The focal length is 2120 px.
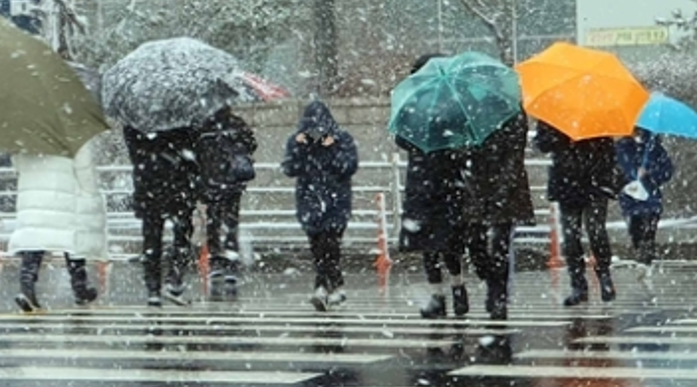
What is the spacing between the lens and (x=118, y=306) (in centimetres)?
1547

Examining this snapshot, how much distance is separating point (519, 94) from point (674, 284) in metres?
5.41

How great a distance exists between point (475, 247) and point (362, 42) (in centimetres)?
3590

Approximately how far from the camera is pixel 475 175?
12561mm

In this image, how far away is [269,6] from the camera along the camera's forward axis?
4672cm

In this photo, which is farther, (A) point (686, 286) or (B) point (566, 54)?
(A) point (686, 286)

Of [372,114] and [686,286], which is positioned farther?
[372,114]

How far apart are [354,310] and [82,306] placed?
2060mm

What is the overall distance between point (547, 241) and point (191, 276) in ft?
20.8

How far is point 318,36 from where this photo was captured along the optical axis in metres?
33.0

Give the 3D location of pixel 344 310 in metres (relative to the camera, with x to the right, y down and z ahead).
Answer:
(-0.03, 0.82, 14.84)

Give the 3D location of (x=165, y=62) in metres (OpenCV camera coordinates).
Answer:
(-1.22, -0.88, 14.14)

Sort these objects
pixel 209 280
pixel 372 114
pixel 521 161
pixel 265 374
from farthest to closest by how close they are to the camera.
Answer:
1. pixel 372 114
2. pixel 209 280
3. pixel 521 161
4. pixel 265 374

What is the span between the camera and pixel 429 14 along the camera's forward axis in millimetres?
49656

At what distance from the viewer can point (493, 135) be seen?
41.2 ft

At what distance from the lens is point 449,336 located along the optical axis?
39.6 feet

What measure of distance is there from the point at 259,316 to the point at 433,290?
1380 millimetres

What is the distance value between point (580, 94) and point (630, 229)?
639 cm

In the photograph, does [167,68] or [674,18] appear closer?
[167,68]

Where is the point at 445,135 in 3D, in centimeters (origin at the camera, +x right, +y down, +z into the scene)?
(57, -34, 1239)

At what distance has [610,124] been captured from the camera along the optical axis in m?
13.9

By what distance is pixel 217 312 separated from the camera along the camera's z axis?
14.6 m

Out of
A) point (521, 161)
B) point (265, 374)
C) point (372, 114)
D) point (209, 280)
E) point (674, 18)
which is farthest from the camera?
point (674, 18)
